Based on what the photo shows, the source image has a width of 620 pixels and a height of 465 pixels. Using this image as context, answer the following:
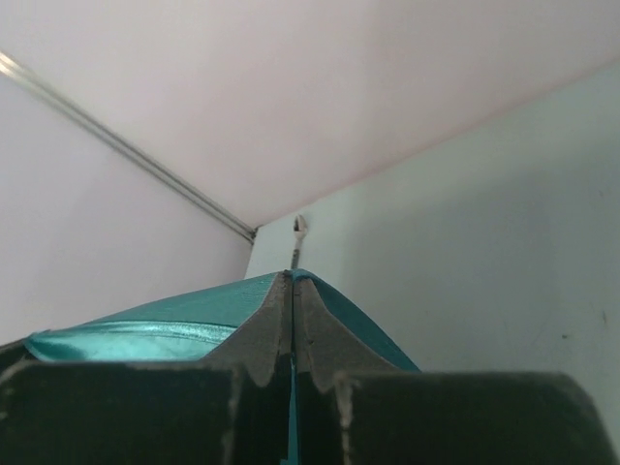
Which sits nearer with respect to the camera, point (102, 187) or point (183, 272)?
point (102, 187)

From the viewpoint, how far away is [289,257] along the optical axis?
1.03 m

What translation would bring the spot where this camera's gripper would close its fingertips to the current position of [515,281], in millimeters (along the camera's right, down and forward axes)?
(300, 53, 454)

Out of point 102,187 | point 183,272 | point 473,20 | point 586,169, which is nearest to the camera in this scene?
point 586,169

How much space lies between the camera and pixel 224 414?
3.1cm

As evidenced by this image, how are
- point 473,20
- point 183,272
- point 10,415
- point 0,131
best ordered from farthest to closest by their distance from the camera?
1. point 183,272
2. point 0,131
3. point 473,20
4. point 10,415

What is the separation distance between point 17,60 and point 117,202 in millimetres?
370

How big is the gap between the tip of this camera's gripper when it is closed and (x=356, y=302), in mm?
662

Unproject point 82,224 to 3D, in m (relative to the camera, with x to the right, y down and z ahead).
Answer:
(-0.515, -0.019, 0.927)

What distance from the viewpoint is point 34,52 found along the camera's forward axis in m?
0.86

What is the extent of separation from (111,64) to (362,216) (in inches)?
24.35

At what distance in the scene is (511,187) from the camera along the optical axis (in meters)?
0.69

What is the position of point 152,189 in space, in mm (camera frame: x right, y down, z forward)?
(-416, -113, 1087)

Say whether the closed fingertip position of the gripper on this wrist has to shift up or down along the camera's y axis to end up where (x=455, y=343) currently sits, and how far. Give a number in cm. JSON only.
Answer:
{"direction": "down", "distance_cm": 14.5}

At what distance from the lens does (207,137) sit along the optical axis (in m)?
0.98

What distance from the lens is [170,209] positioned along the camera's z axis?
3.640 ft

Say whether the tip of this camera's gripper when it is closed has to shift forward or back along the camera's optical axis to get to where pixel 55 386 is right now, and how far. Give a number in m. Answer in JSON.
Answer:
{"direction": "back", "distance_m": 0.118}

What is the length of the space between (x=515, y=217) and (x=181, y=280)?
0.79 m

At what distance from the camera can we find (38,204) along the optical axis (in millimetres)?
870

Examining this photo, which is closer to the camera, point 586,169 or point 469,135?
point 586,169

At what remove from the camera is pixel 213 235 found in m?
1.19

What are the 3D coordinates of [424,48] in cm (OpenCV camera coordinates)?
(19.9, -31.9, 72.8)

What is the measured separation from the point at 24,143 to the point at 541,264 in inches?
40.01

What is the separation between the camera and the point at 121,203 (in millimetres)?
1011

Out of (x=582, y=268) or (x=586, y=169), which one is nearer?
(x=582, y=268)

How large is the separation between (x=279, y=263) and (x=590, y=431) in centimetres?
102.6

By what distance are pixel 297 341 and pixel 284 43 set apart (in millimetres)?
768
